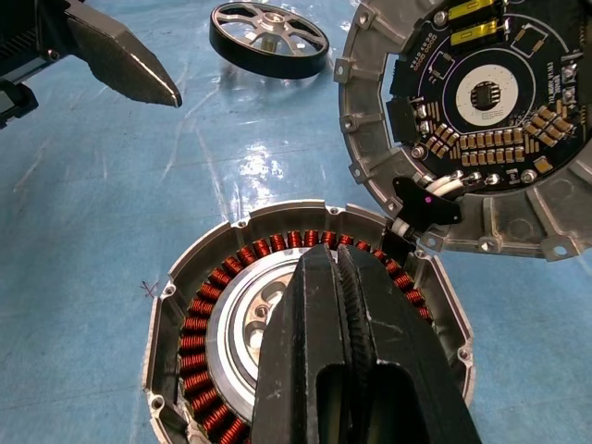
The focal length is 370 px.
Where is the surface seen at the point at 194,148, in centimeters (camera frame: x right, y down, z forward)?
(-5.8, -4.5, 21.7)

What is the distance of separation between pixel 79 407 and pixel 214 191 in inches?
4.33

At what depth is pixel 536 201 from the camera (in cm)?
9.7

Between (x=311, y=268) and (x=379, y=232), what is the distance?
58mm

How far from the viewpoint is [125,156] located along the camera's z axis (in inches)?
8.52

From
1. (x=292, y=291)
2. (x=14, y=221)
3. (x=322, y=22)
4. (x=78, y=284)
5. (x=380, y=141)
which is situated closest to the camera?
(x=292, y=291)

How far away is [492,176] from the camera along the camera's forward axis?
0.351 ft

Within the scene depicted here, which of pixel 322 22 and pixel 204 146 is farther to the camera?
pixel 322 22

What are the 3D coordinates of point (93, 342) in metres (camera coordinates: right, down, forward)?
(-0.078, 0.047, 0.143)

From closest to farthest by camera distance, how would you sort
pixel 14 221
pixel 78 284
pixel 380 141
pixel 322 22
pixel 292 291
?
pixel 292 291, pixel 380 141, pixel 78 284, pixel 14 221, pixel 322 22

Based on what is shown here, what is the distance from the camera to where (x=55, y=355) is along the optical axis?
0.140 meters

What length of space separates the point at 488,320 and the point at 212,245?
0.109 m

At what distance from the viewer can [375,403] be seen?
0.060m

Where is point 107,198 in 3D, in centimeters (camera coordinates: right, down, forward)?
(-9.8, -1.4, 19.4)

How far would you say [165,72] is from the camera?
0.438 feet

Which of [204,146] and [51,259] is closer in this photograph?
[51,259]

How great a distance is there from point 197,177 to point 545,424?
0.182 metres

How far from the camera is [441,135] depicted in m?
0.113

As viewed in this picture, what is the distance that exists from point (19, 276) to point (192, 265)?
9.6 centimetres

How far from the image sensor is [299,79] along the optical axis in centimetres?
25.3

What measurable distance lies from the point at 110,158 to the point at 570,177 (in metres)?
0.219

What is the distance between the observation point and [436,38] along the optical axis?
0.351 feet

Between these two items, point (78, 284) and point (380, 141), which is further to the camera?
point (78, 284)
